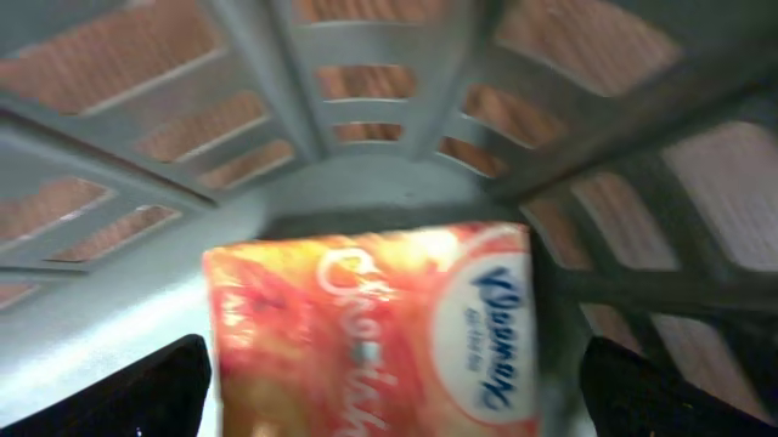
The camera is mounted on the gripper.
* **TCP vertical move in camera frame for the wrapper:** up
